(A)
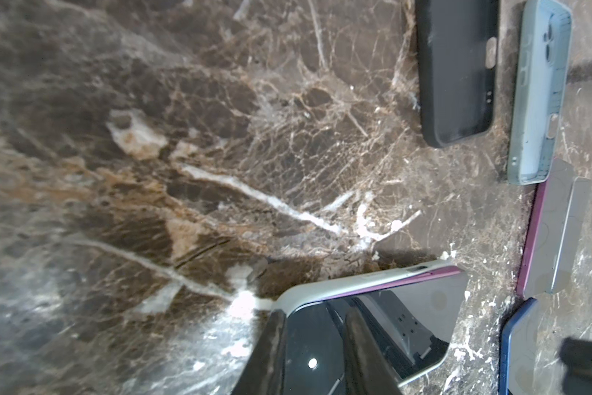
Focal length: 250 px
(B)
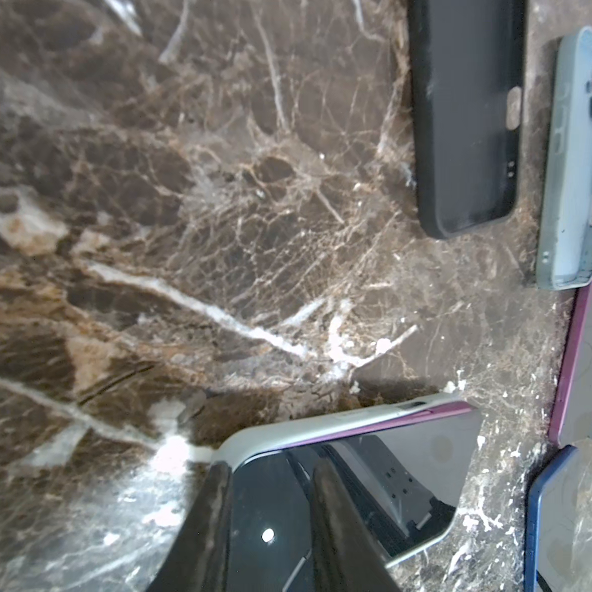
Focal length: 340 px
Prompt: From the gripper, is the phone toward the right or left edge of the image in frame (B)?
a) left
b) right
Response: b

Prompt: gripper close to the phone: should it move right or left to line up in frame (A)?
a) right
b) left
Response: a

